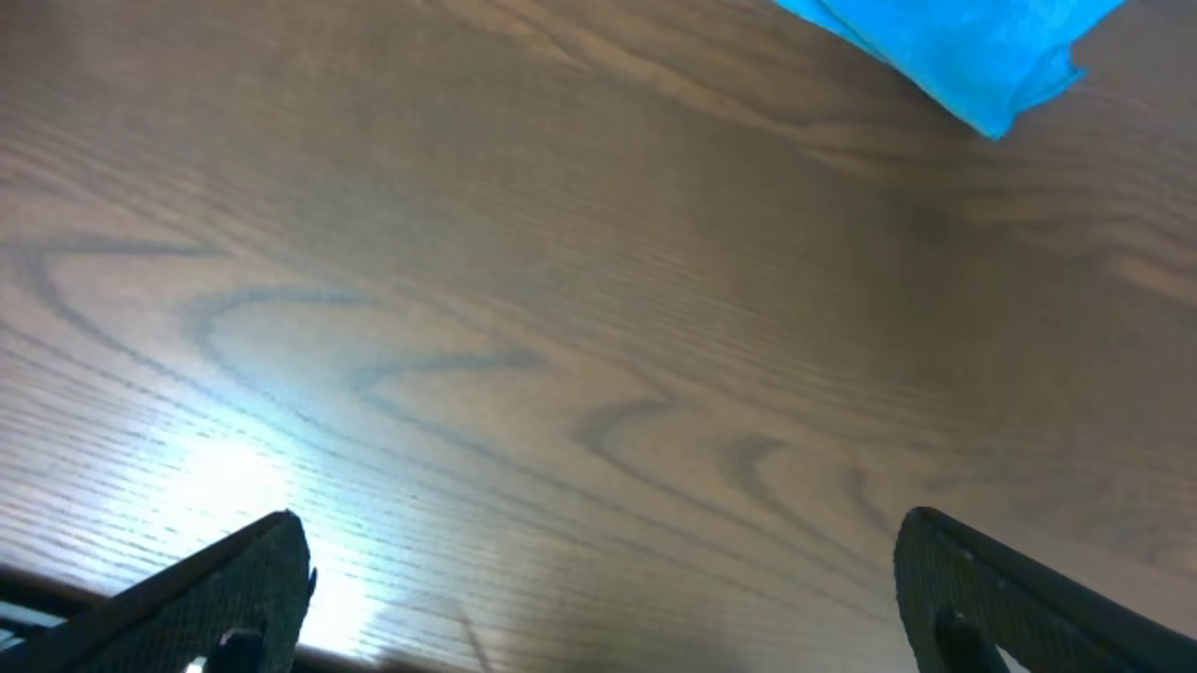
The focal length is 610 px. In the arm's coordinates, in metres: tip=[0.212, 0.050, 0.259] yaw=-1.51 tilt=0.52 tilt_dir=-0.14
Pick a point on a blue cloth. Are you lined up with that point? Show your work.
Blue cloth: pixel (982, 49)
Where the gripper would land: (541, 429)
Offset right in the image: about 0.260 m
Offset up in the image: about 0.232 m
Image right, in the arm's axes = (cos(yaw), sin(yaw)) = (cos(-1.51), sin(-1.51)) = (0.061, -0.998)
Image up, in the arm's axes = (-sin(yaw), cos(yaw)) = (0.998, 0.061)
Move = offset right * image right + offset up * image up = 0.260 * (0.061, -0.998) + 0.232 * (0.998, 0.061) = (0.247, -0.245) m
Goal = tip + move = (0.212, 0.050) + (0.247, -0.245) = (0.459, -0.195) m
Length of the move = sqrt(0.247^2 + (-0.245)^2) = 0.348 m
Lined up (within 0.02 m)? 0.348 >= 0.02, so no
